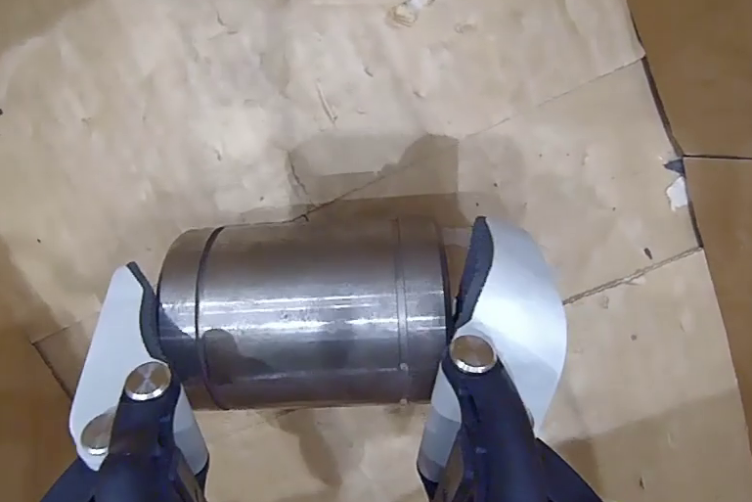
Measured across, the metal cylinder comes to 2 in.
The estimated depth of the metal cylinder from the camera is 4 in.
